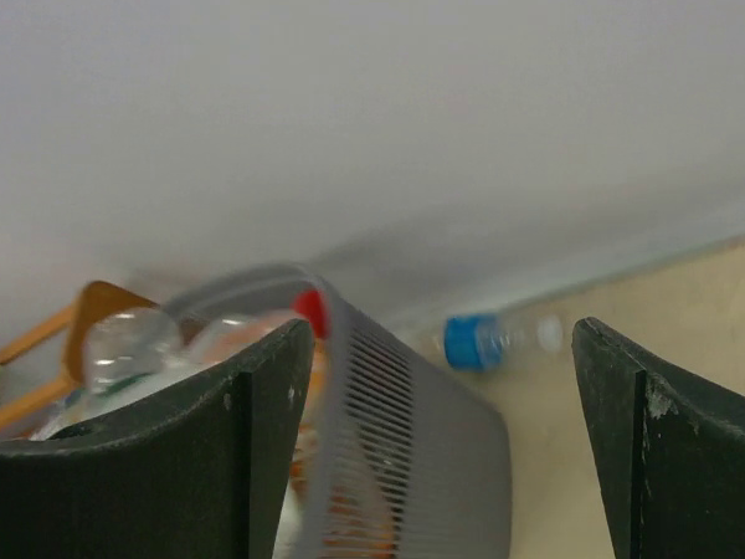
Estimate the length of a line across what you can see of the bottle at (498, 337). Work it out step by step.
Actual size: about 5.5 cm
Edge pixels: (498, 314), (498, 365)
Size in the image = 365 - 314 = 51 px
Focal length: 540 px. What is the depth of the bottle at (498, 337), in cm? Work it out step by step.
Depth = focal length * actual size / size in the image = 540 * 5.5 / 51 = 58.2 cm
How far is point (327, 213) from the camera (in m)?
0.486
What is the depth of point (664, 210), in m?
0.522
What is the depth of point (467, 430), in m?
0.463
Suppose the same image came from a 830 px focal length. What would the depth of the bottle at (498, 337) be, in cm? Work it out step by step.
Depth = focal length * actual size / size in the image = 830 * 5.5 / 51 = 89.5 cm
